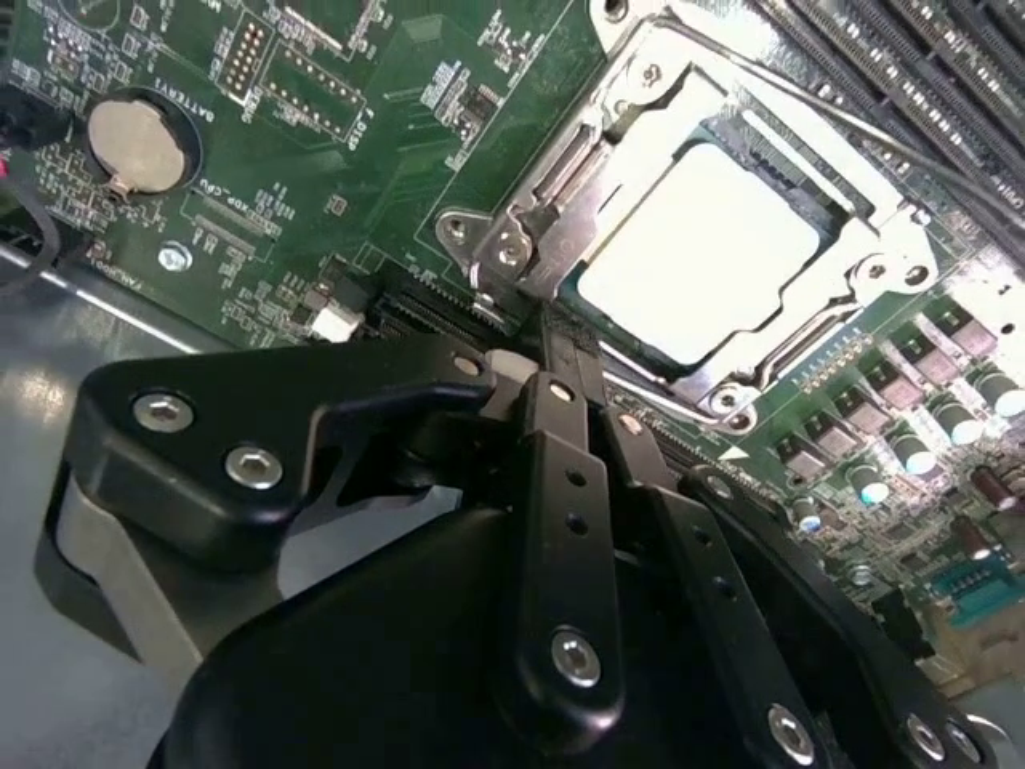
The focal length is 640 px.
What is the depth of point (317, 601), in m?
0.066
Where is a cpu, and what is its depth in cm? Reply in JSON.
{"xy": [705, 265], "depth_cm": 14.4}
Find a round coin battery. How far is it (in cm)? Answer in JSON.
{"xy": [136, 143], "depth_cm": 13.4}
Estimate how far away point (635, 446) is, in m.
0.124
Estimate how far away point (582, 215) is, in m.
0.139
